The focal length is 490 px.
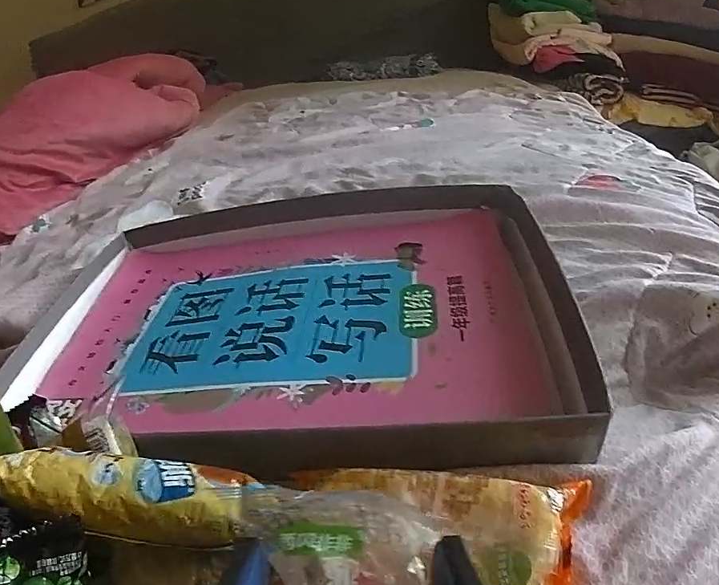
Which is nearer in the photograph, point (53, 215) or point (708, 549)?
point (708, 549)

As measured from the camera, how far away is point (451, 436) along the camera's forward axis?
6.05 inches

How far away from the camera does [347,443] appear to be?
15.8cm

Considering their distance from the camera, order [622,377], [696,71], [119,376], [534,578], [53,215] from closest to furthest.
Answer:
[534,578], [622,377], [119,376], [53,215], [696,71]

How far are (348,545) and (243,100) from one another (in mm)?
1700

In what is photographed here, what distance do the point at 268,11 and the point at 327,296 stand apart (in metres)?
1.993

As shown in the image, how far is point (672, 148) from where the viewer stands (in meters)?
1.361

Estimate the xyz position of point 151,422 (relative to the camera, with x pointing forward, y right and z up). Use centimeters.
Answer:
(21.6, -10.0, -5.8)

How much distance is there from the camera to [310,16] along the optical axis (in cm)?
182.2

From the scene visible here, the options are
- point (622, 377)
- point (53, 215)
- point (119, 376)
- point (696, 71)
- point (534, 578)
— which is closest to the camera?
point (534, 578)

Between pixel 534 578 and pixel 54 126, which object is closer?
pixel 534 578

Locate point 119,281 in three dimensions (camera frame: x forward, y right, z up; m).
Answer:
(0.349, -0.182, 0.017)

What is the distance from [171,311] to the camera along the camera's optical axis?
0.306 m

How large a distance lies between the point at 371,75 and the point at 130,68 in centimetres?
89.0

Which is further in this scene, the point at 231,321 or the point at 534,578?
the point at 231,321

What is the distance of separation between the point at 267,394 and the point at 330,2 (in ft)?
6.663

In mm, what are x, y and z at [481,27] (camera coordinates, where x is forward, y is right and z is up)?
(1794, 486, 1130)

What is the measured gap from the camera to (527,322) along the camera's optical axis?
239mm

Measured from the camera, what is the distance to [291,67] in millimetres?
1897

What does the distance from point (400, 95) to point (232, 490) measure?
95.7cm

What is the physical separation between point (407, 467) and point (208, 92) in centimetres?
188.0

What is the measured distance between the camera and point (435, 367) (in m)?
0.222

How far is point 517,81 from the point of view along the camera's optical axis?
1.391 m
